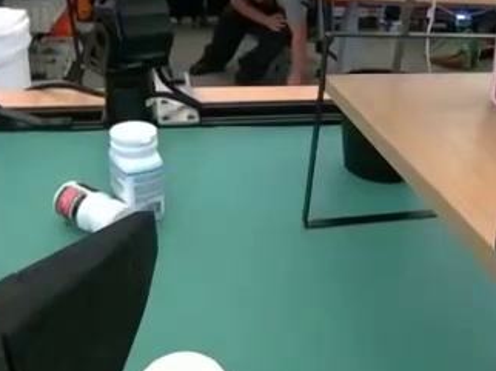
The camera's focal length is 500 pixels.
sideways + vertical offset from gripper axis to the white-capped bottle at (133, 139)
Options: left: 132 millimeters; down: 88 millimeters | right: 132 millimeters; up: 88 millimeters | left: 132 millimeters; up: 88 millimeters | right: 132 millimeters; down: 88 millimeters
left: 132 millimeters; down: 88 millimeters
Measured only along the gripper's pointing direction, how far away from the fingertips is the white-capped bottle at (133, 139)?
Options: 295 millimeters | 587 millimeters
295 millimeters
